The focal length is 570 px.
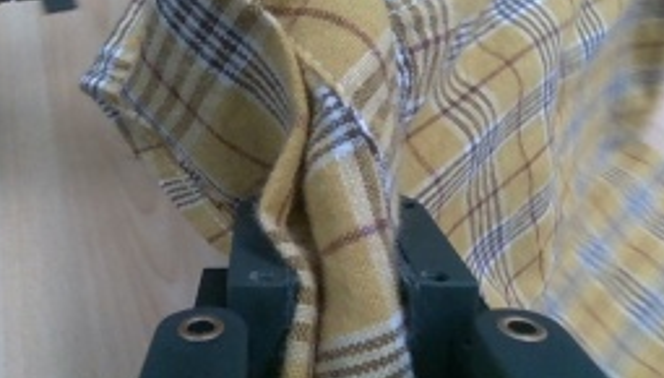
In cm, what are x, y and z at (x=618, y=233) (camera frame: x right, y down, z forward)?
(13.6, 2.1, 28.4)

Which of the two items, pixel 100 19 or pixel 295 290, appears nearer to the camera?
pixel 295 290

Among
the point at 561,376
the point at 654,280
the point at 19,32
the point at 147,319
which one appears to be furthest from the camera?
the point at 19,32

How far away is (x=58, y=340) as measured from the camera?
0.213m

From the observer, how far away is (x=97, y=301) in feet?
0.742

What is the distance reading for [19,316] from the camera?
0.216 metres

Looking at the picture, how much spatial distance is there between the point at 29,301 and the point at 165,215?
0.230ft

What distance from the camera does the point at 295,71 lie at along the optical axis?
0.092m

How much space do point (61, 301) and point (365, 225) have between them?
7.39 inches

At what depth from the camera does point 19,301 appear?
22.0 centimetres

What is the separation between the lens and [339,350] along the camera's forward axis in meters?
0.080

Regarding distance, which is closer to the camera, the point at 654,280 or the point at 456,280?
the point at 456,280

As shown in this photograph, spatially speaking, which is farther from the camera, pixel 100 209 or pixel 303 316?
pixel 100 209

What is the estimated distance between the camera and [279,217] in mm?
88

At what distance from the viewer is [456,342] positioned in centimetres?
8.0

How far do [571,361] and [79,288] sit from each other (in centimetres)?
21.1

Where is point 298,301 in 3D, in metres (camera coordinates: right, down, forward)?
(-0.005, 0.016, 0.081)

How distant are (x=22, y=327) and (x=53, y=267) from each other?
29mm

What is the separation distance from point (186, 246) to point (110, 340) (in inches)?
2.14

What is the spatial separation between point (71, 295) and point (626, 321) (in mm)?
235

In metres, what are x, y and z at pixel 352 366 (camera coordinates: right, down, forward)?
(0.003, 0.025, 0.079)

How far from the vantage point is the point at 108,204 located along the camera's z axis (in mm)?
260

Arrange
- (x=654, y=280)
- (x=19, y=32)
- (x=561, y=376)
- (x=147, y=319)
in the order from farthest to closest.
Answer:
(x=19, y=32) → (x=654, y=280) → (x=147, y=319) → (x=561, y=376)
